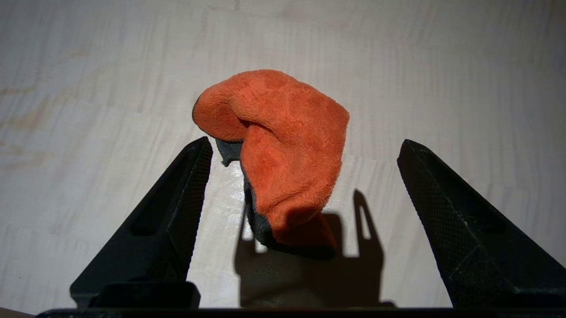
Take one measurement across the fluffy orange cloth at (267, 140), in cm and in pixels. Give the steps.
True size ~ 15.0 cm
Endpoints: (257, 238), (275, 70)
Size in pixels = sqrt((275 - 257)**2 + (238 - 70)**2) = 169 px
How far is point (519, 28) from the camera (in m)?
0.297
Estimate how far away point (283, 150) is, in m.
0.225
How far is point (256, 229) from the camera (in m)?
0.257
